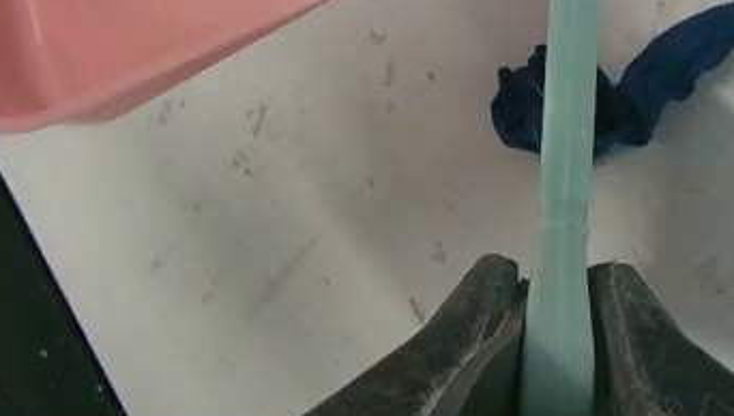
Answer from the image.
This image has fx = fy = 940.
Distance of the teal hand brush at column 571, row 114 from the lens in cm? Leave out the unit.
14.0
Guess how far the spot at pixel column 599, row 200 is from the lens. Give it in cm. Leave out the unit.
32.3
What's the depth to the spot at pixel column 247, row 138 in cm? Leave out the unit.
43.6
How far is the dark blue paper scrap at column 657, row 73 from where the picture was taken in cm? Leave out the unit.
29.9
Measure the straight-line distance from the dark blue paper scrap at column 657, row 73 to the spot at pixel column 247, row 138. Give it in cm. Leave out the unit.
20.2
